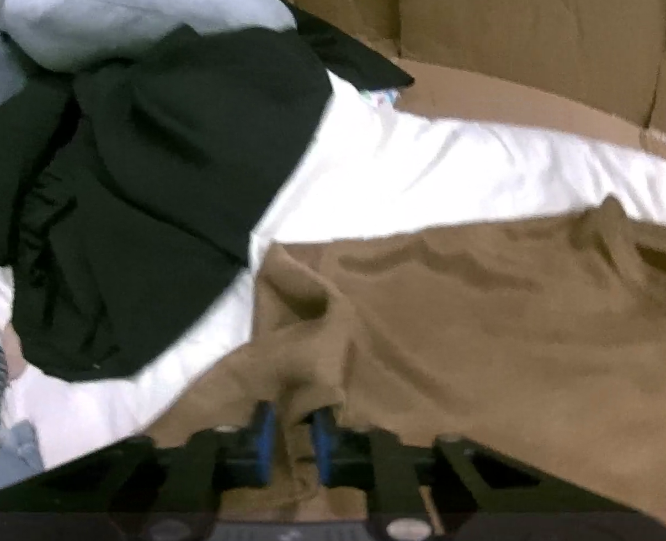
[request] Guess how far the spot at pixel (608,262) is from the lens.
[reply] 20.7 centimeters
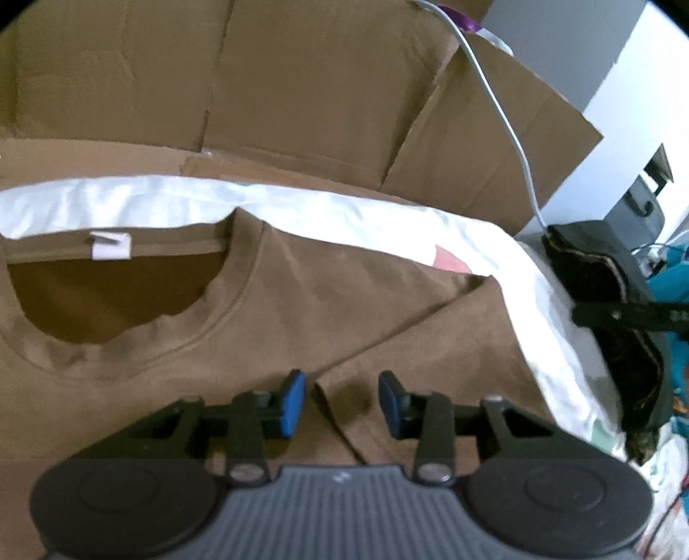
[request] Guess how far the spot at pixel (489,84) is from the lens.
[reply] 23.7 centimeters
